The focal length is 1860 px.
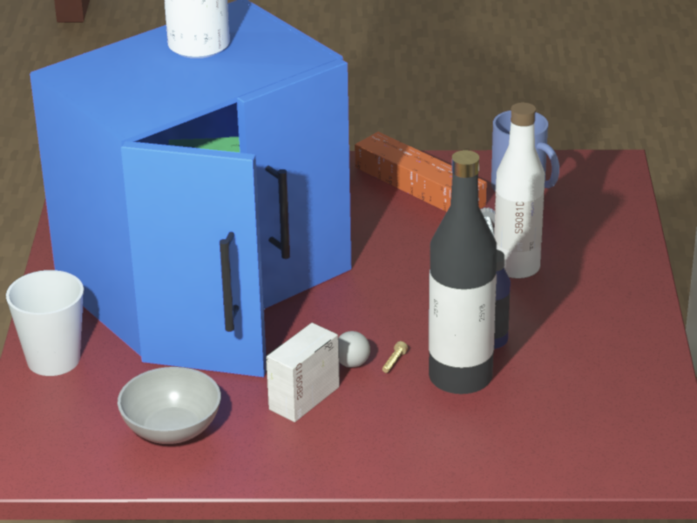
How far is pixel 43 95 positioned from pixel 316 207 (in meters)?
0.36

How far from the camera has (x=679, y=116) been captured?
4.24 m

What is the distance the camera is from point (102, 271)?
2250mm

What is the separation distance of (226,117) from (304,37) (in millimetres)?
210

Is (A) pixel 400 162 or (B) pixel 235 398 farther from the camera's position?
(A) pixel 400 162

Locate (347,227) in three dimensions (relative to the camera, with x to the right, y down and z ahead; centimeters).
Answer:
(-0.2, -4.2, 235.1)

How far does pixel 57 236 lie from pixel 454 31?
7.940ft

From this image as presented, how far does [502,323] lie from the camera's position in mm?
2233

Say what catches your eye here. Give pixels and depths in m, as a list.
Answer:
- box (409,170): 2.522 m

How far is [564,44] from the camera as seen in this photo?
4532 mm

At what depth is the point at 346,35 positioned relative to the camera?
4.59 meters

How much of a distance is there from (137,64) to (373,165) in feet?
1.52

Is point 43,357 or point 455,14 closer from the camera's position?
point 43,357

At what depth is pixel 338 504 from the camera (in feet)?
6.67

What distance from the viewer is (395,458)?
208.4 centimetres

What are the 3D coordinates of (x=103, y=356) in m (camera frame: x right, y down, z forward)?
(-0.297, 0.115, 2.250)

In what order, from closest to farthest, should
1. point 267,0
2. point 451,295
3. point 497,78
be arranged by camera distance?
1. point 451,295
2. point 497,78
3. point 267,0

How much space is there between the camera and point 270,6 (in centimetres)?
472.9
